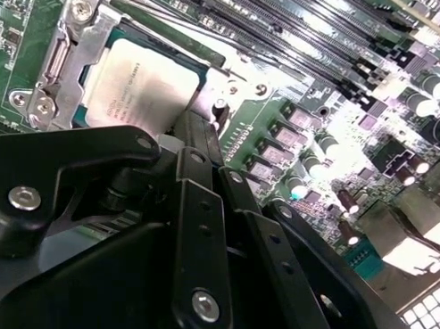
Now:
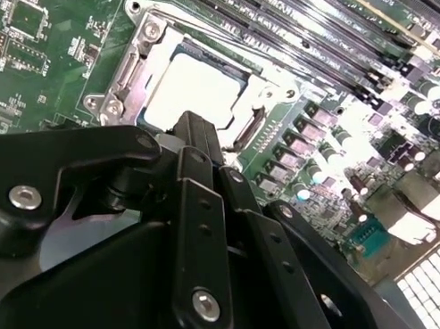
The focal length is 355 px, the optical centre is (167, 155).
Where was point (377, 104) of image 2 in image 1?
[368, 103]
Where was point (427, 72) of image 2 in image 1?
[431, 64]
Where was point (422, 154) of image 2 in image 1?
[426, 165]
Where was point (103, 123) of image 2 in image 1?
[33, 125]
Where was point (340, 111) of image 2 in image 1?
[324, 111]
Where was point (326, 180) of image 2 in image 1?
[308, 195]
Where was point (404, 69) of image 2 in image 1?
[402, 59]
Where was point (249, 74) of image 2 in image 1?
[207, 66]
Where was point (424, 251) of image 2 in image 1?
[427, 284]
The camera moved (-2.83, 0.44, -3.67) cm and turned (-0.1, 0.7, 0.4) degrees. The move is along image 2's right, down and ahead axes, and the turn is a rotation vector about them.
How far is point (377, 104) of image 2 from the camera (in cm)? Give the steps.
Same point in image 1: (368, 103)
Lens distortion: small
Without the rotation = (368, 103) rotated by (0.1, -0.7, -0.4) degrees = (362, 101)
Shift in x = 362 - 377 = -15 px
Pixels from centre = 362 - 167 = 195 px
Depth = (focal length * move right - pixels from centre * move ahead) / shift = (355 * (-2.83) - 195 * (-3.67)) / (-15) = (-1004.65 - (-715.65)) / (-15) = -289 / (-15) = 19.3 cm
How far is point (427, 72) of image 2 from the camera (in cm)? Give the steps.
Same point in image 1: (431, 64)
Lens distortion: small
Without the rotation = (431, 64) rotated by (0.1, -0.7, -0.4) degrees = (424, 62)
Shift in y = 62 - 72 = -10 px
Pixels from centre = 62 - 155 = -93 px
Depth = (focal length * move down - pixels from centre * move ahead) / shift = (355 * 0.44 - (-93) * (-3.67)) / (-10) = (156.2 - 341.31) / (-10) = -185.11 / (-10) = 18.5 cm
